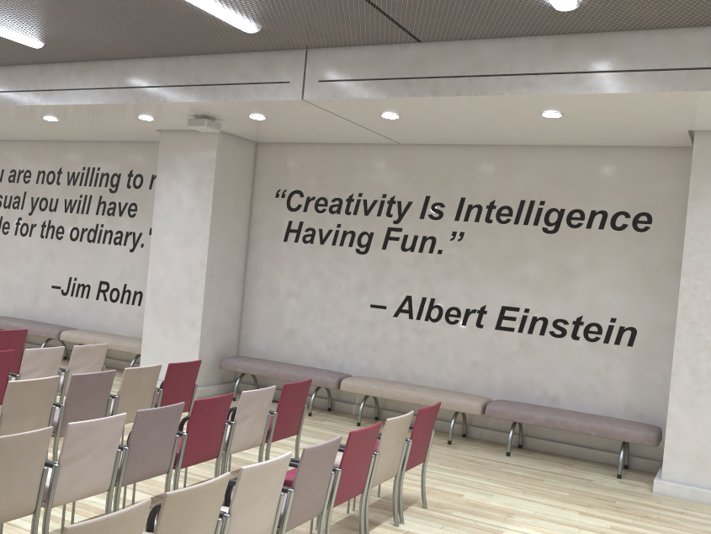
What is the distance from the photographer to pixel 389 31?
21.6 ft

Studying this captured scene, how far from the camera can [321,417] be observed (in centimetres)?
927

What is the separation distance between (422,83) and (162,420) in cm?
375

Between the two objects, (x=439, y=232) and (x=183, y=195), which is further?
(x=183, y=195)

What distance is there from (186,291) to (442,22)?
210 inches

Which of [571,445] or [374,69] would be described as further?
[571,445]

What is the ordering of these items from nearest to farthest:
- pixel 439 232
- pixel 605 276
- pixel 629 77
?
pixel 629 77 → pixel 605 276 → pixel 439 232

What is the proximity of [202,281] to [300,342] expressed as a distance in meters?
1.53

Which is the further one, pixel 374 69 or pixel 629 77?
pixel 374 69

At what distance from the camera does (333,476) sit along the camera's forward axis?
4.61m

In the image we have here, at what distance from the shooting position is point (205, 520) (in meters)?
3.50

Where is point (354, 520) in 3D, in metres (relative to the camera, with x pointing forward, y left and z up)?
(5.64, 0.01, -1.92)

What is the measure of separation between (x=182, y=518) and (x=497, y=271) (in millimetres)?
6128

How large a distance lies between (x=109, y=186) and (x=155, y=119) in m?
2.90

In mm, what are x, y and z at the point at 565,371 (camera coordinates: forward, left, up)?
(8425, -2385, -1183)

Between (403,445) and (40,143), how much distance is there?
9.63 metres

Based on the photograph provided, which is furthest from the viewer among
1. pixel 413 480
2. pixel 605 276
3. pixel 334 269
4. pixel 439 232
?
pixel 334 269

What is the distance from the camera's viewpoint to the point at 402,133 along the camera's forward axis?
8704 millimetres

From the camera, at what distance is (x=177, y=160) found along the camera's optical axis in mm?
10106

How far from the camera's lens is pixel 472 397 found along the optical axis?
8.46m

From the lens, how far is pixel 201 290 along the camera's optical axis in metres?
9.83

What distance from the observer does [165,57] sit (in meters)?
8.24

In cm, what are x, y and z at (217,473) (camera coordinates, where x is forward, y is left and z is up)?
(569, 105, -157)
